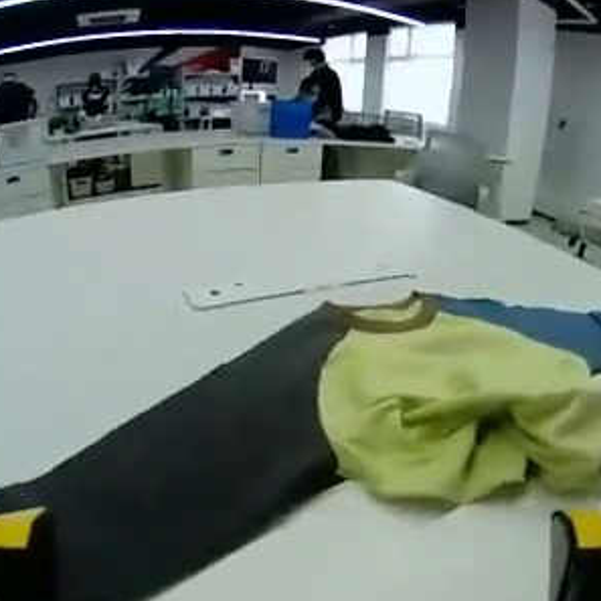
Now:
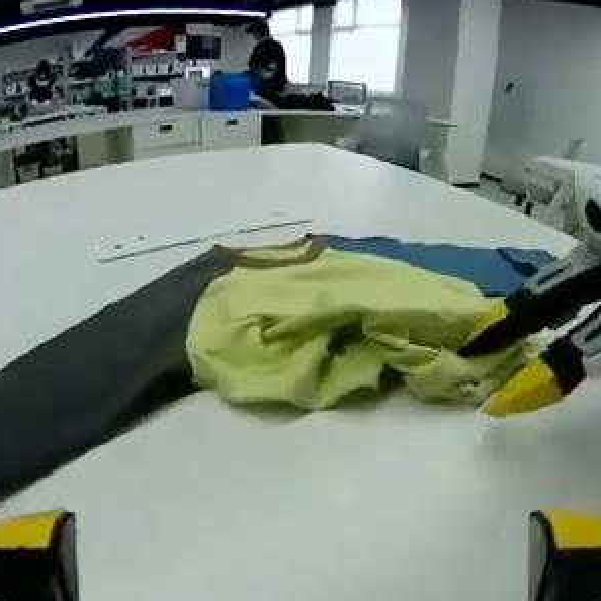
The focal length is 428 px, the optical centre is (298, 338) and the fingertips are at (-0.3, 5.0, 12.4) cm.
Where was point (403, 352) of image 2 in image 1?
[547, 446]
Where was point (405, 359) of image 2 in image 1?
[550, 454]
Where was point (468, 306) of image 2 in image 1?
[591, 387]
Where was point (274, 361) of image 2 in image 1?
[416, 448]
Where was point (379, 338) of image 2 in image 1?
[527, 430]
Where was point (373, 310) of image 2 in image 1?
[522, 398]
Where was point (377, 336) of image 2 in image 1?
[525, 428]
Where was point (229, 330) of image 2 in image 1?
[370, 415]
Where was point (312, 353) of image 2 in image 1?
[463, 445]
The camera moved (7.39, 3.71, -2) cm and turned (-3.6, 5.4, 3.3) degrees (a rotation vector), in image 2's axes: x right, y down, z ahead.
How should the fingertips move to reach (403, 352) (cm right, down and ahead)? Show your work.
In image 1: (547, 446)
Lens distortion: too large to triangulate
Depth by eye: about 28.2 cm
Right of the camera: about 7.1 cm
Down from the camera: about 1.0 cm
From the fingertips = (right, down, depth) - fingertips = (7.1, 1.0, 28.2) - (-0.3, 5.0, 12.4) = (7.4, -4.0, 15.8) cm
Between the fingers? no
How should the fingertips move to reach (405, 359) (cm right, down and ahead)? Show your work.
In image 1: (550, 454)
Lens distortion: too large to triangulate
Depth by eye: about 28.2 cm
Right of the camera: about 7.2 cm
Down from the camera: about 1.4 cm
From the fingertips = (right, down, depth) - fingertips = (7.2, 1.4, 28.2) - (-0.3, 5.0, 12.4) = (7.5, -3.6, 15.8) cm
Between the fingers? no
